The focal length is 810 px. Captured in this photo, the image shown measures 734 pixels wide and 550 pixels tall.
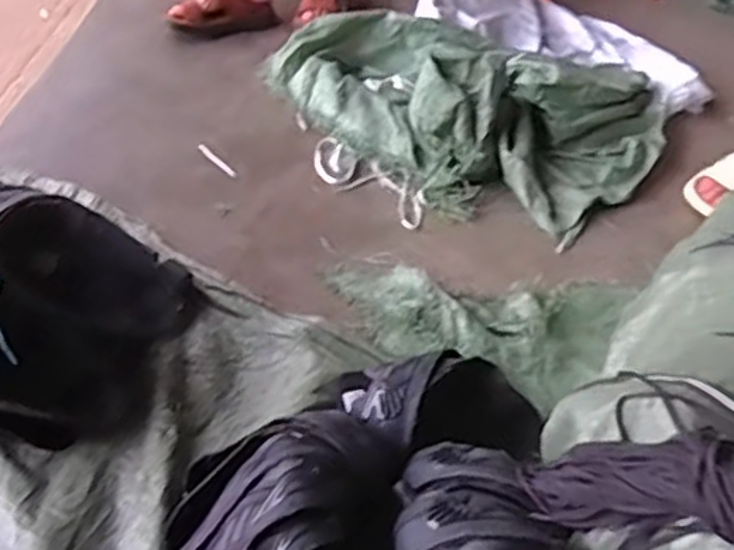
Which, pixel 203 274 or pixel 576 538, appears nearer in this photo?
pixel 576 538

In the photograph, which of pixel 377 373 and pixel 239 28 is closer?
pixel 377 373

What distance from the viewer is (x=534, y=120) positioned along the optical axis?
5.164ft

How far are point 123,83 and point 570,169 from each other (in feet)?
2.933

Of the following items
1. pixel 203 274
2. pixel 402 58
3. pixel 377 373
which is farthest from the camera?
pixel 402 58

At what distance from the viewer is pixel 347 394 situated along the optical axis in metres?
1.070

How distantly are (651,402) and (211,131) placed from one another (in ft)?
3.261

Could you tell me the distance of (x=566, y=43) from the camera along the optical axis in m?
2.026

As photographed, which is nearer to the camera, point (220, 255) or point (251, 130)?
point (220, 255)

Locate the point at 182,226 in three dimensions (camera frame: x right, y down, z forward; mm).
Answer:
(-309, -82, 1340)

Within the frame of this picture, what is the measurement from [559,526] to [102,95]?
115.4 cm

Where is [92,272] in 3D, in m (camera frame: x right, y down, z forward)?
(-0.350, -0.003, 1.015)

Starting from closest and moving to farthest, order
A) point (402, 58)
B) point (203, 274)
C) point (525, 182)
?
point (203, 274)
point (525, 182)
point (402, 58)

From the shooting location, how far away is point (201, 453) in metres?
0.956

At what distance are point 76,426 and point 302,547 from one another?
0.316 metres

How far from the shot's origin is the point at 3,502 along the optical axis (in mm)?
898

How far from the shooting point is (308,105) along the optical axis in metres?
1.587

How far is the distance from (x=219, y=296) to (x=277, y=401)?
0.207 meters

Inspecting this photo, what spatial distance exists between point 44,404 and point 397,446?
1.323ft

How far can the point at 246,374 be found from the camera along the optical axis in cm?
110.4

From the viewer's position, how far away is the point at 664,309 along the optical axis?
98.2cm

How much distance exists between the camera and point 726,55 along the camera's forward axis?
2.122m

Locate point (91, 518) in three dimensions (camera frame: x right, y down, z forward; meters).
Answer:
(-0.311, 0.273, 0.908)
